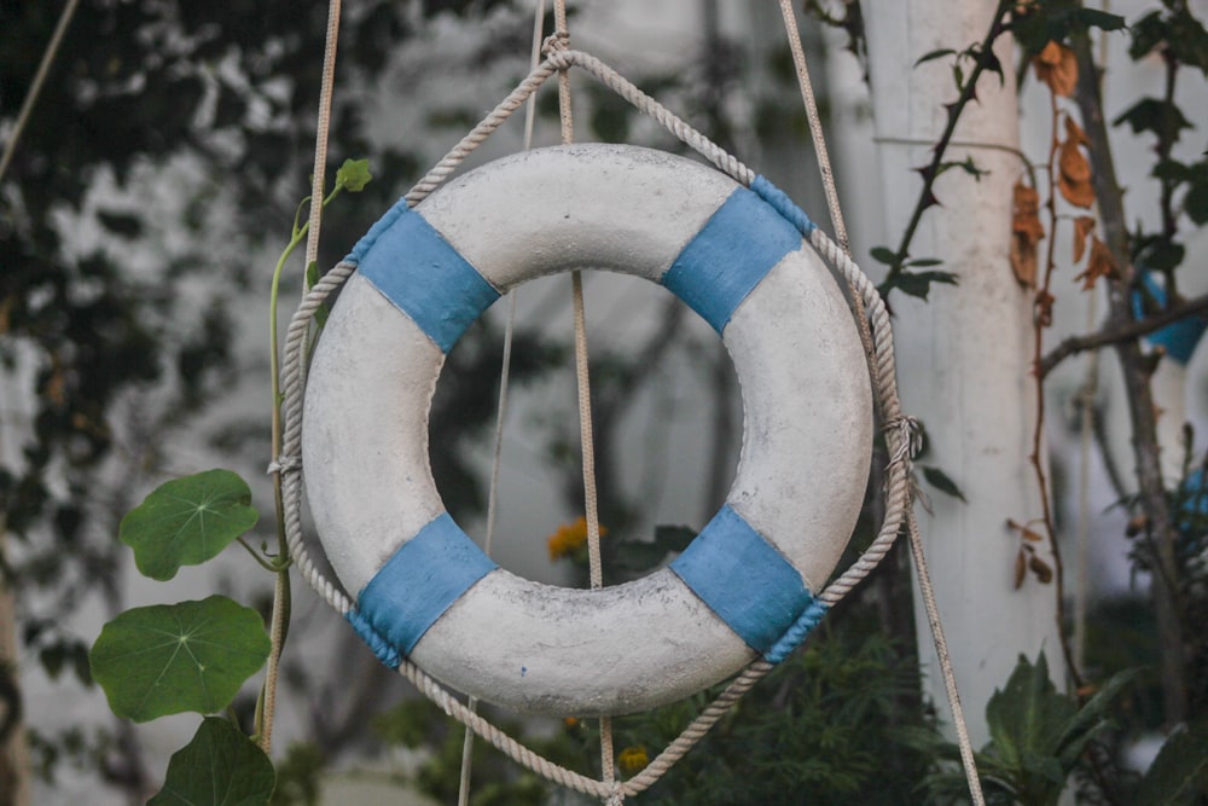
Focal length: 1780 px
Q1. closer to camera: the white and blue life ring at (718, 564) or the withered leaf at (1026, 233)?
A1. The white and blue life ring.

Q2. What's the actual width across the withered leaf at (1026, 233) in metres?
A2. 0.03m.

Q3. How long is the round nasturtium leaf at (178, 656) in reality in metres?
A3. 0.13m.

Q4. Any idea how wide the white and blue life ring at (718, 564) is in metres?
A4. 0.43m.

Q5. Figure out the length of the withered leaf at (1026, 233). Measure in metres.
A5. 0.09m.

